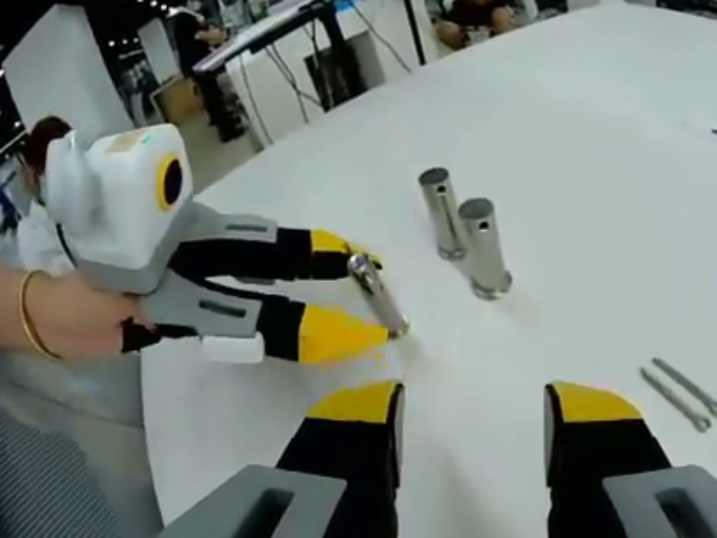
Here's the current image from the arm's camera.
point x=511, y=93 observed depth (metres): 0.399
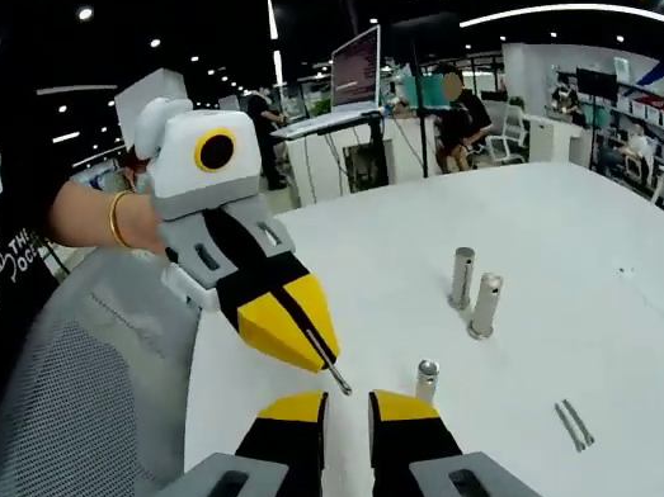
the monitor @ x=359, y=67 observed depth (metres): 0.638
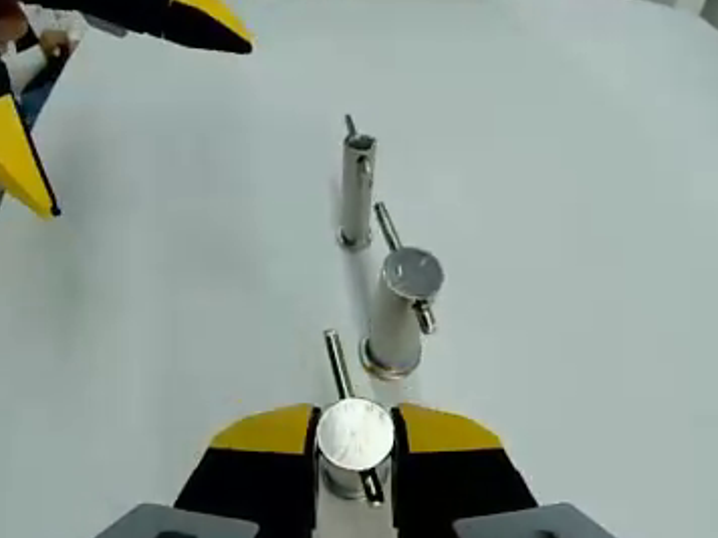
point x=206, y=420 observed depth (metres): 0.163
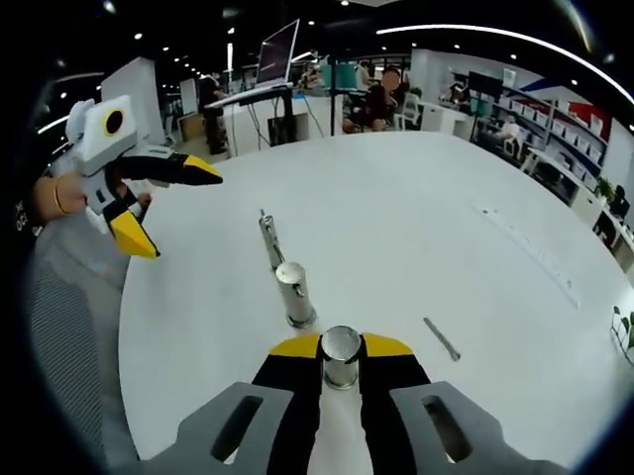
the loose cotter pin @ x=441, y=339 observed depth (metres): 0.156
